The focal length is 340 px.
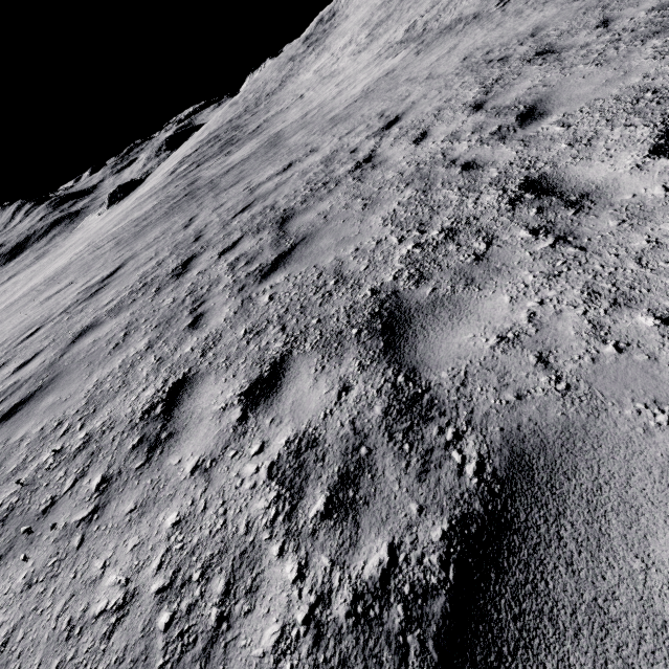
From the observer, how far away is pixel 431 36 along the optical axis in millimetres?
16083

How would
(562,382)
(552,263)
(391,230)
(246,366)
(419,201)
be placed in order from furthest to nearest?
(419,201)
(391,230)
(246,366)
(552,263)
(562,382)

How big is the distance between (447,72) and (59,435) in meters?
12.0

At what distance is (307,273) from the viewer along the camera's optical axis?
400 centimetres

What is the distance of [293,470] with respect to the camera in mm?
2039

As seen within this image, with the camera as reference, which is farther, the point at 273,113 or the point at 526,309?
the point at 273,113

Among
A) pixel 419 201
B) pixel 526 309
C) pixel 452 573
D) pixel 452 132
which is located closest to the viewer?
pixel 452 573

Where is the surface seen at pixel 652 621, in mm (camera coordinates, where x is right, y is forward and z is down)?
(1019, 1074, 919)

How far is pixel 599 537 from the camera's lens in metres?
1.27

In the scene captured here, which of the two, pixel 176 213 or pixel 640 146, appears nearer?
pixel 640 146

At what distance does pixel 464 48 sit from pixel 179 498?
563 inches

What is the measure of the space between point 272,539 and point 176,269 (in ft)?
19.3

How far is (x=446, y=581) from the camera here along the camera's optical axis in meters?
1.35

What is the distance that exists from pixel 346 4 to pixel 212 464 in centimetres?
8256

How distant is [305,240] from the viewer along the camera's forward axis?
4.85 meters

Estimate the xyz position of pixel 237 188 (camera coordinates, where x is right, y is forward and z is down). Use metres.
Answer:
(-3.04, 10.45, -4.53)

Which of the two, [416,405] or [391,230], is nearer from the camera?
[416,405]

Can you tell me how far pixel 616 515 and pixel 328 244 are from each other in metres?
3.82

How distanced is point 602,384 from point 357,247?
2.85 m

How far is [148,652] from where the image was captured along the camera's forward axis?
62.9 inches

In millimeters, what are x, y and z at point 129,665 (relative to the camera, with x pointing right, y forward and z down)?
(-978, 1591, 1576)

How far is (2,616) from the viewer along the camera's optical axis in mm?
2094

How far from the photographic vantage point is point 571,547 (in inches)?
50.5
